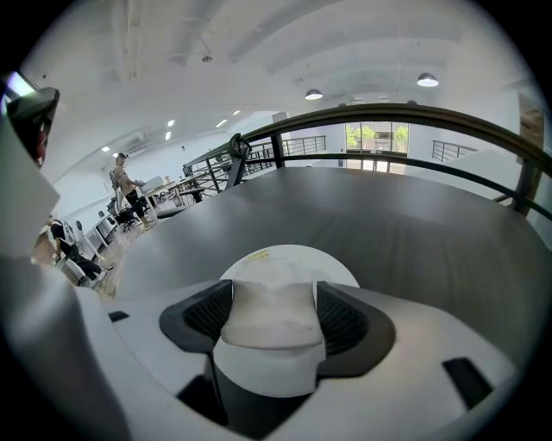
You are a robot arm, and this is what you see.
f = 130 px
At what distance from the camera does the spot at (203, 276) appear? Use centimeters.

19.0 cm

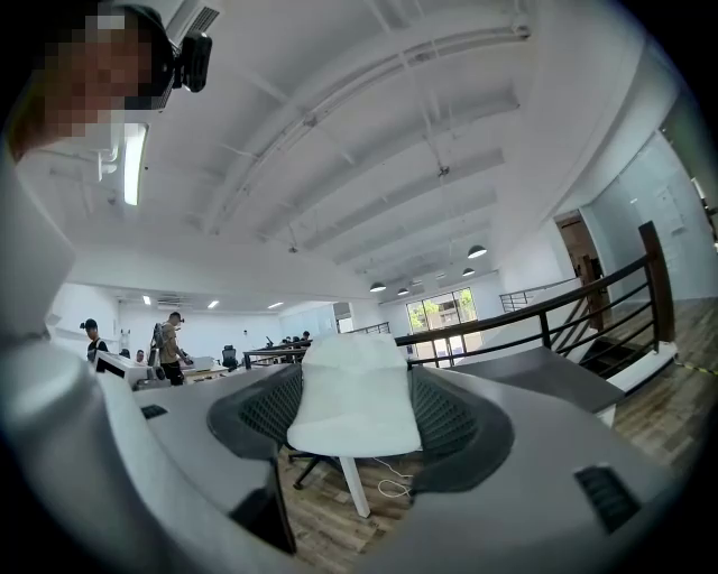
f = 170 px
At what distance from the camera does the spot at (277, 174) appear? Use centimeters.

244.3 cm

